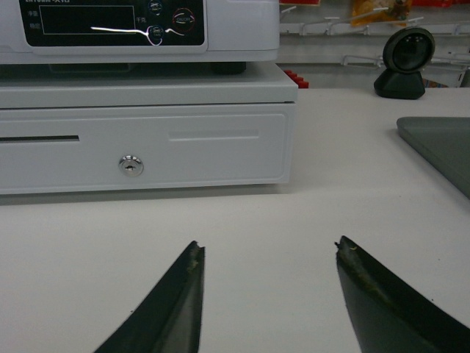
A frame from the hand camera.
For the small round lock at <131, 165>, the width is 2.2 cm.
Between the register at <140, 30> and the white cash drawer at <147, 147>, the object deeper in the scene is the white cash drawer.
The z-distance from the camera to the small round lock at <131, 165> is 27.4 cm.
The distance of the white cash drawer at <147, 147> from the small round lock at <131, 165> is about 2.4 cm.
